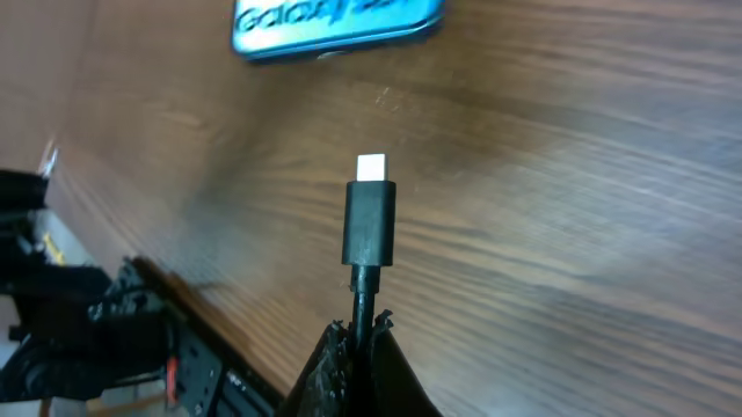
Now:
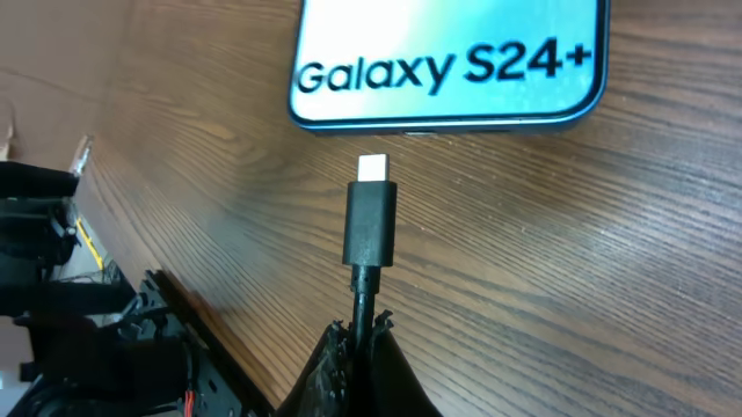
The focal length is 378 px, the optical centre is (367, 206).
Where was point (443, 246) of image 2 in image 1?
hidden
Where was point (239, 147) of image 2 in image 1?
[207, 133]
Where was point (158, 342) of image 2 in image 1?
[138, 316]
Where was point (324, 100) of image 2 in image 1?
[257, 35]
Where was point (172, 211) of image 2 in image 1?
[146, 200]
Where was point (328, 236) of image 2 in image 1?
[299, 205]
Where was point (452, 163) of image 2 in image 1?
[399, 125]
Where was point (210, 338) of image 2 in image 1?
[190, 312]
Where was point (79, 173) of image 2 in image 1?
[48, 175]
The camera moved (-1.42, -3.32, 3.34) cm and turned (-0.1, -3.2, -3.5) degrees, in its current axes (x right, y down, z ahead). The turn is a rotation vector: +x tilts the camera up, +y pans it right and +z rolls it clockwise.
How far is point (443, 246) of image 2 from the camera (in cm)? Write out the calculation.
In image 1: hidden, so can't triangulate
Estimated depth ≈ 26.3 cm
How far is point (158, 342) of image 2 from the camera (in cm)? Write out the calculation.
In image 1: (138, 316)
Lens distortion: small
Corrected for the turn = (138, 316) rotated by (0.1, 3.2, 3.5) degrees = (160, 299)
Shift in y = 299 - 342 = -43 px
Pixels from centre = 299 - 206 = 93 px
Depth = (focal length × move down - pixels from centre × move ahead) / shift = (378 × (-3.32) - 93 × 3.34) / (-43) = (-1254.96 - 310.62) / (-43) = -1565.58 / (-43) = 36.4 cm
